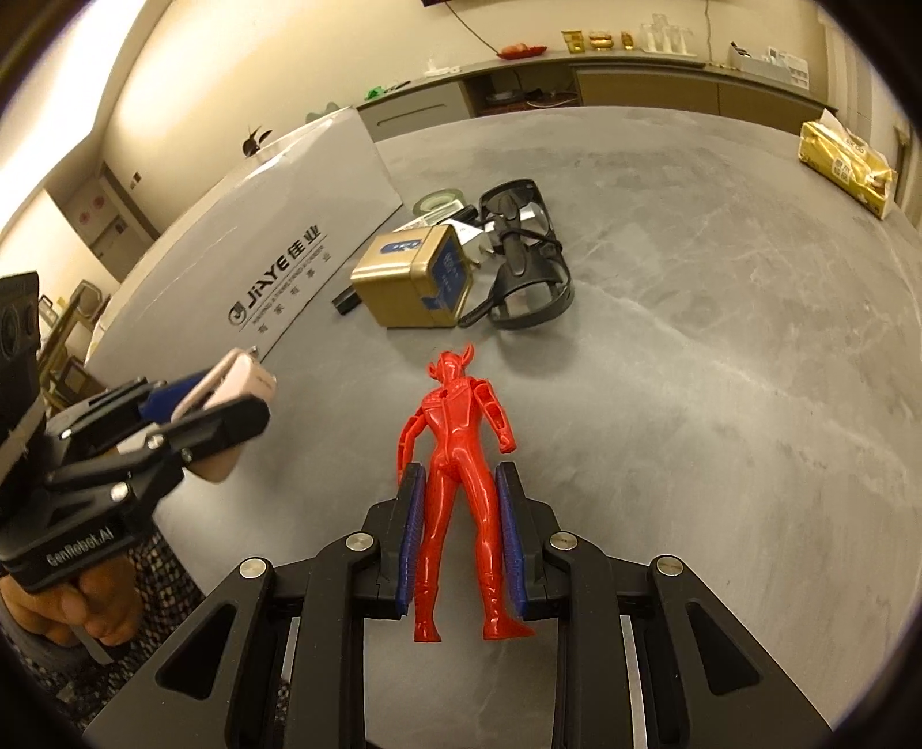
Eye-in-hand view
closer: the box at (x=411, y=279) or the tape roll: The box
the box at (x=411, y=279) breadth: 7.0 cm
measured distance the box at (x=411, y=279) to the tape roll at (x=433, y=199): 17.0 cm
